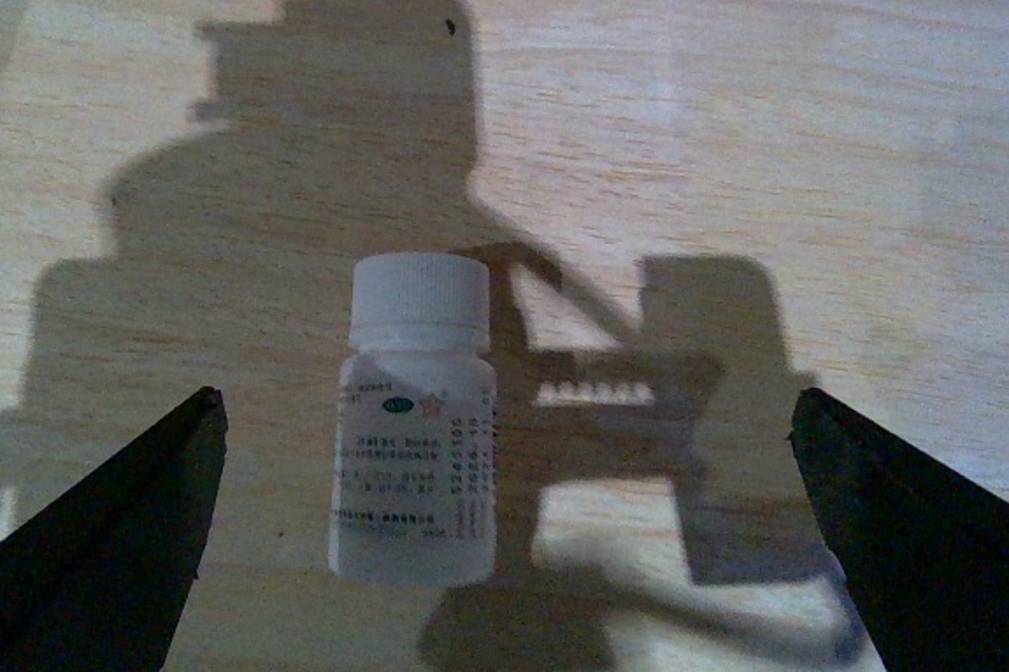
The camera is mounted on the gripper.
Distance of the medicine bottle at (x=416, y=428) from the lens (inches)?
4.6 in
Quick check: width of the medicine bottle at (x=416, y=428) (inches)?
1.1 in
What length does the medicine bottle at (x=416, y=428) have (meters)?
0.055 m
